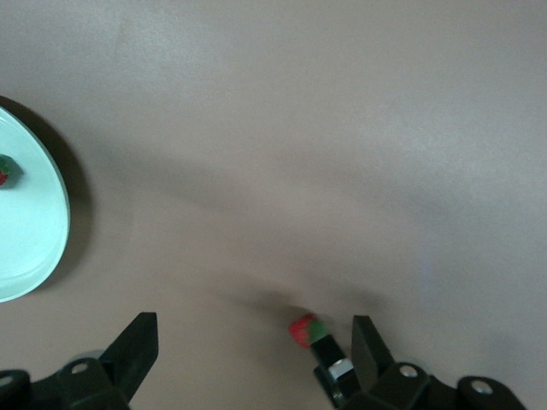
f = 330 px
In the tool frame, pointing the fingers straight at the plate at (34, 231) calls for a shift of 216 millimeters to the left and 28 millimeters up.
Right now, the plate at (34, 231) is 262 millimeters from the gripper tips.
